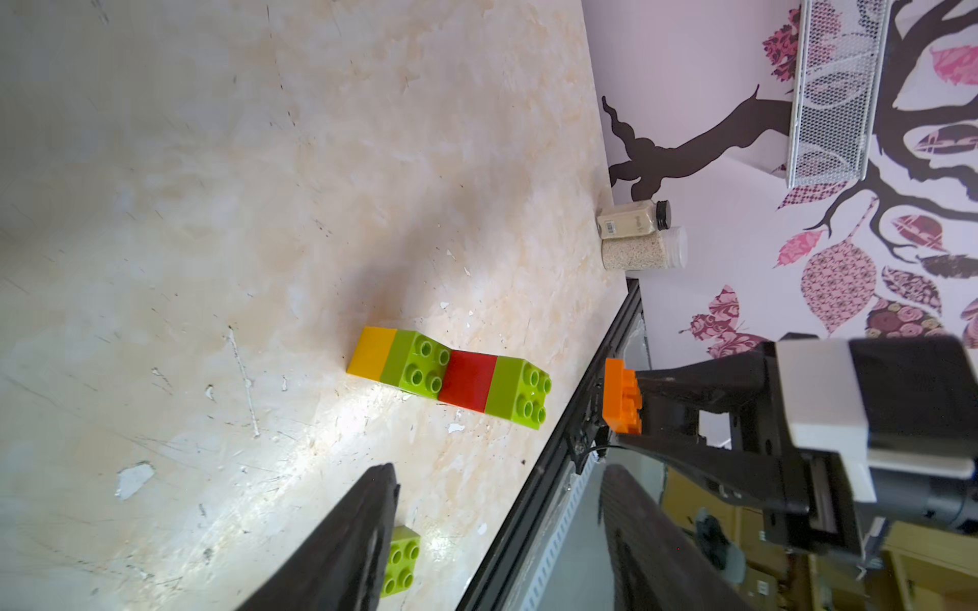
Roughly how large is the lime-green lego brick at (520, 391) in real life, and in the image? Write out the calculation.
Real span ~ 3.3 cm
Edge pixels: (491, 384), (545, 398)
Span in pixels = sqrt((545 - 491)**2 + (398 - 384)**2) = 56 px
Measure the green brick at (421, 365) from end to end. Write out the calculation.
Real span ~ 3.7 cm
Edge pixels: (388, 353), (444, 373)
Span in pixels = sqrt((444 - 388)**2 + (373 - 353)**2) = 59 px
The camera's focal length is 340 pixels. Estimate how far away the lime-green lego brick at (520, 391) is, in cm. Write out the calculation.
Distance from the camera = focal length * real span / span in pixels = 340 * 3.3 / 56 = 20.0 cm
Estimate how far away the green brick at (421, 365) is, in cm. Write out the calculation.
Distance from the camera = focal length * real span / span in pixels = 340 * 3.7 / 59 = 21.3 cm
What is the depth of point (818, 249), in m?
0.561
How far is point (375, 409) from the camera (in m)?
0.245
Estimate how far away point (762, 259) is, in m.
0.612
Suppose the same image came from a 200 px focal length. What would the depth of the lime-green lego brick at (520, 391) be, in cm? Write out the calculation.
Distance from the camera = focal length * real span / span in pixels = 200 * 3.3 / 56 = 11.8 cm
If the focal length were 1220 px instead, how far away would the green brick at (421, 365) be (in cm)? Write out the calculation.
Distance from the camera = focal length * real span / span in pixels = 1220 * 3.7 / 59 = 76.5 cm
